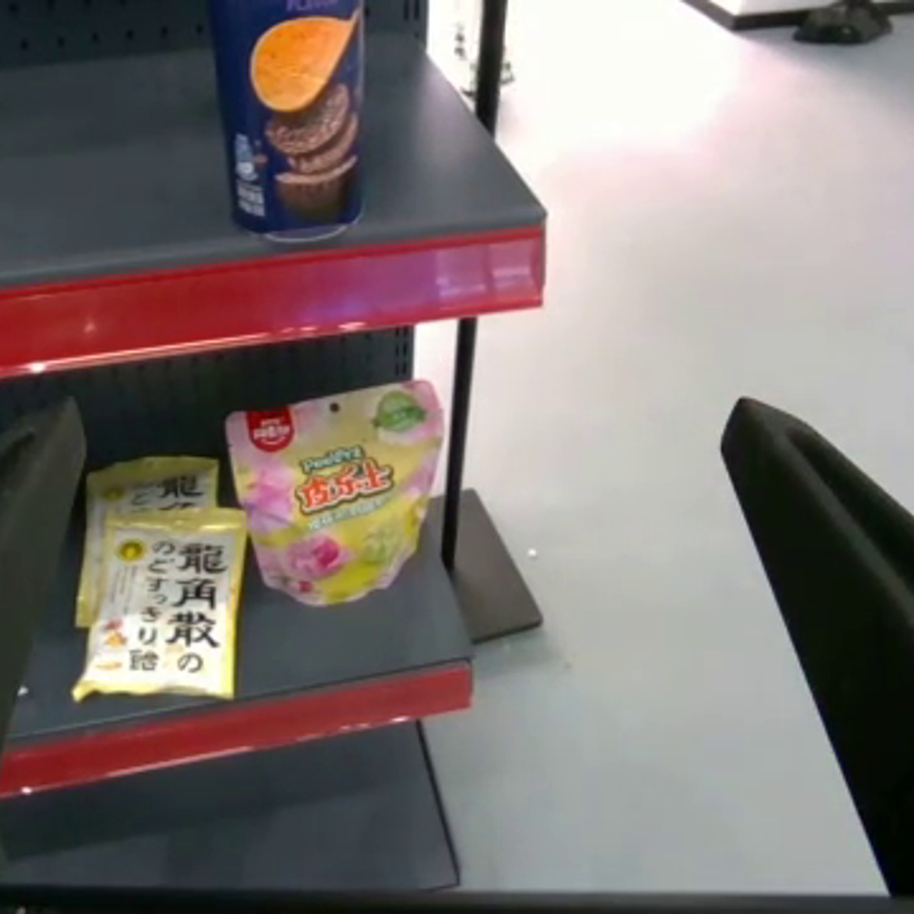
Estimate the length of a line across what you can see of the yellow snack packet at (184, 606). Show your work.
Real size ≈ 11.9 cm
Endpoints: (103, 599), (237, 612)
Apparent size = √((237 - 103)² + (612 - 599)²) = 135 px
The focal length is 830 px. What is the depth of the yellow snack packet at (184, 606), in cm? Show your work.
Distance from the camera = focal length × real size / apparent size = 830 × 11.9 / 135 = 73.2 cm
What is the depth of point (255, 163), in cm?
36.9
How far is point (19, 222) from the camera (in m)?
0.414
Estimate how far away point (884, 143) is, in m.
2.610
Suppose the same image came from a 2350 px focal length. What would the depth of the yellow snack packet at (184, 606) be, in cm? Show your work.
Distance from the camera = focal length × real size / apparent size = 2350 × 11.9 / 135 = 207.1 cm
